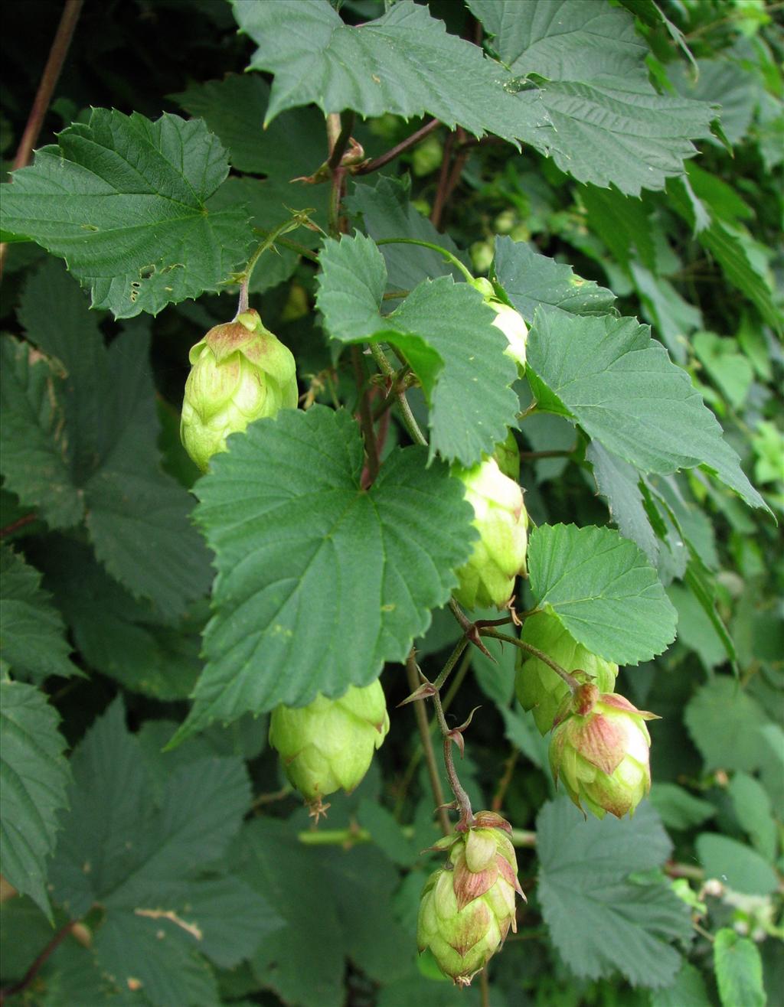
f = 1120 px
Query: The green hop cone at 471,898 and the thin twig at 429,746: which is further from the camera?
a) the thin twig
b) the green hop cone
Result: a
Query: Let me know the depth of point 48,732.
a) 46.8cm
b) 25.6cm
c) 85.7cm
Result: b
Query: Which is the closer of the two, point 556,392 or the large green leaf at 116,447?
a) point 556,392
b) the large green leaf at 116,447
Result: a
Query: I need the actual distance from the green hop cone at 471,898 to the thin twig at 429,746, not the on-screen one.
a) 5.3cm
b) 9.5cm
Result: b
